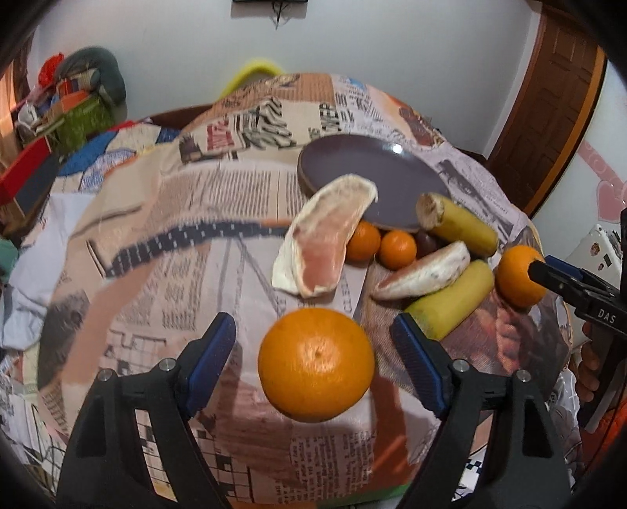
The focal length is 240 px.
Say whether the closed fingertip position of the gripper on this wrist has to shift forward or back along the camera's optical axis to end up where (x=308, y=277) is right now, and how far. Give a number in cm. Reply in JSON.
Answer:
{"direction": "forward", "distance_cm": 3.5}

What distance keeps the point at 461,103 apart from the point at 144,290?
7.332ft

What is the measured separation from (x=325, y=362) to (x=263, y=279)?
0.09m

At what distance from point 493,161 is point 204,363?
8.521 feet

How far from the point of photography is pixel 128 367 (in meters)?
0.11

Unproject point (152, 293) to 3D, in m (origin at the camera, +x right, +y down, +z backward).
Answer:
(-0.122, 0.031, -0.150)

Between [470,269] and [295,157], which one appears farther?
[295,157]

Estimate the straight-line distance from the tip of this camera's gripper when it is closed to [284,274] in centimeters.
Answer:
5.5

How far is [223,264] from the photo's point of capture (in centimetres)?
17.3

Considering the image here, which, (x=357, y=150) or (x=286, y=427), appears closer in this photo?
(x=286, y=427)

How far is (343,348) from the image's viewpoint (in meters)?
0.11

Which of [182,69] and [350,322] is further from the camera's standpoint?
[182,69]

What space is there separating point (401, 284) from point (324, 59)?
152.4cm

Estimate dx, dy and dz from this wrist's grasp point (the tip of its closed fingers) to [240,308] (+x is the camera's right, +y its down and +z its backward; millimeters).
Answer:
(-49, 3, -24)

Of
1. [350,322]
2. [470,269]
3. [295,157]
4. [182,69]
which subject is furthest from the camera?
[182,69]

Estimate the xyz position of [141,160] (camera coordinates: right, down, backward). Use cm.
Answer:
(-25.2, -13.5, -26.6)

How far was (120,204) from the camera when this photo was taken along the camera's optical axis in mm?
230

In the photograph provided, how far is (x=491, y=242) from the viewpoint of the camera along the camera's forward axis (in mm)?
205

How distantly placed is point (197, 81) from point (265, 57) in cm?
43.0

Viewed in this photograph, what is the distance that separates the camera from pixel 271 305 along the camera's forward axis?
0.16m

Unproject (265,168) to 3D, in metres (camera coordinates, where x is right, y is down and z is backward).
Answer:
(-0.055, -0.096, -0.258)

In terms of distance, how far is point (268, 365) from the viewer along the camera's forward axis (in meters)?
0.11

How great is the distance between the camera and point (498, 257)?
0.749 feet

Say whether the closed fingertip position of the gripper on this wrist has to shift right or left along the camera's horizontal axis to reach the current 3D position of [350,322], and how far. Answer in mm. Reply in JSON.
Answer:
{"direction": "right", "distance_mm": 20}

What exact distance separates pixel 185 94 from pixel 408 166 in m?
1.47

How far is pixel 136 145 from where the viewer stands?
0.60 metres

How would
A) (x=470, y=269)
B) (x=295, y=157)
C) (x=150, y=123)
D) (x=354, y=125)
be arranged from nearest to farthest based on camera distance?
(x=470, y=269)
(x=295, y=157)
(x=354, y=125)
(x=150, y=123)
